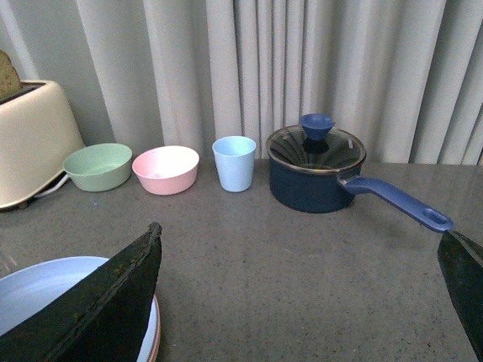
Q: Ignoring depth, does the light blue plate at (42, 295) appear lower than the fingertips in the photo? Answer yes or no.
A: Yes.
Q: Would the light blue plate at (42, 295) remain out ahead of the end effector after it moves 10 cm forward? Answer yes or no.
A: Yes.
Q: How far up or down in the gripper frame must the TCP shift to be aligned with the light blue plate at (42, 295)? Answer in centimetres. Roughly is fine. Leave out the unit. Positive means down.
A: 25
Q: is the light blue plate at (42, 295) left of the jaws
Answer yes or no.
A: Yes.
